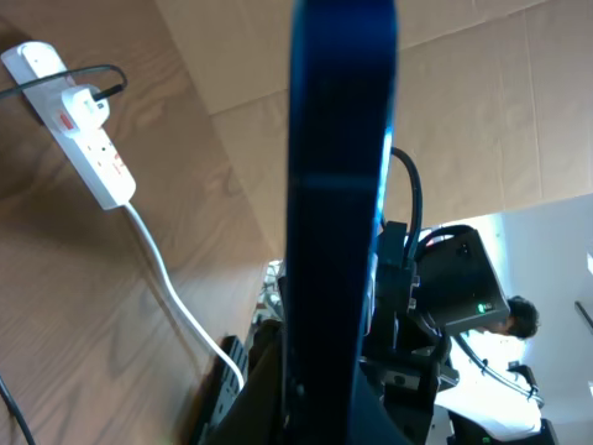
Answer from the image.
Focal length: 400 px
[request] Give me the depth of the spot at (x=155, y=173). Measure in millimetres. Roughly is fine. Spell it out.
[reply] Six hundred sixty-five millimetres.
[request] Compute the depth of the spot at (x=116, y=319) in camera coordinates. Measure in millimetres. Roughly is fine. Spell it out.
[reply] Five hundred eight millimetres.
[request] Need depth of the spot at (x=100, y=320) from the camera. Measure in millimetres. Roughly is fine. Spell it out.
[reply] Four hundred eighty-four millimetres.
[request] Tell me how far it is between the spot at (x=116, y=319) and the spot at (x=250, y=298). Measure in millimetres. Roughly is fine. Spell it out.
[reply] Three hundred ninety-six millimetres.
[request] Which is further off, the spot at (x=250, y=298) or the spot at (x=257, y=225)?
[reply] The spot at (x=257, y=225).
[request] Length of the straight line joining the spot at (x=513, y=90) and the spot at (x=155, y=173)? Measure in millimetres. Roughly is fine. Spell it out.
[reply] Six hundred eighty millimetres.
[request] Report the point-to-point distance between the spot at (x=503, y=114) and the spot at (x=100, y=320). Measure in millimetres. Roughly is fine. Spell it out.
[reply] Seven hundred eighty-seven millimetres.
